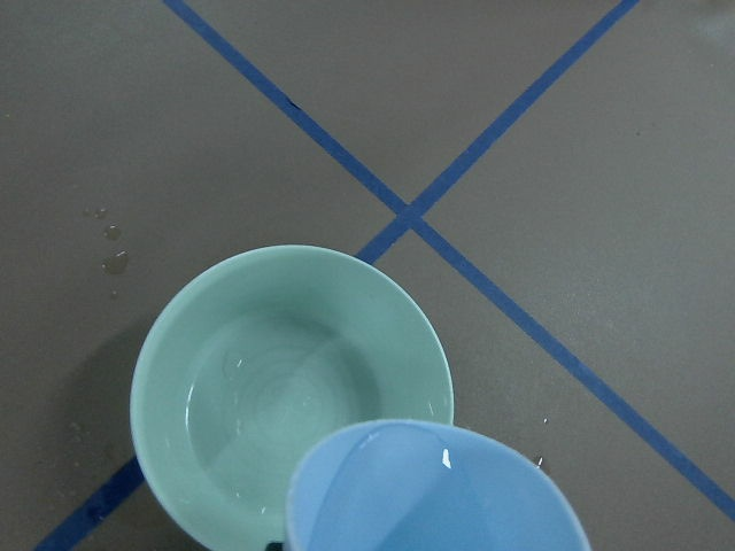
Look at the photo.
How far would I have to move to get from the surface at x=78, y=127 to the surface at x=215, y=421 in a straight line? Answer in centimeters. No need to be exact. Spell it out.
sixteen centimetres
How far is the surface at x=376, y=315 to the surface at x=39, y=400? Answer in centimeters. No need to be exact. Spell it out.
fourteen centimetres
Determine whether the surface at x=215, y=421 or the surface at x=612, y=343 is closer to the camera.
the surface at x=215, y=421
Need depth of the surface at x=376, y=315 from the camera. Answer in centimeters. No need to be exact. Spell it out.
twenty-three centimetres
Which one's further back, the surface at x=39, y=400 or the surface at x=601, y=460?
the surface at x=601, y=460
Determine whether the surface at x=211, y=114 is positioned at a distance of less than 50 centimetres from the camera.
yep
